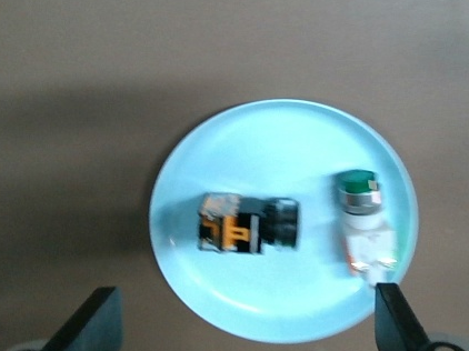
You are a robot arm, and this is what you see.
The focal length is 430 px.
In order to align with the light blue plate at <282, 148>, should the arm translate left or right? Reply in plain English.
The side of the gripper that the light blue plate at <282, 148> is on is the right.
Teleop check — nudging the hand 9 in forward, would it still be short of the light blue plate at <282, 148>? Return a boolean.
False
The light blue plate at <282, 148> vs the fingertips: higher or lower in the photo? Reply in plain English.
The light blue plate at <282, 148> is higher in the photo.
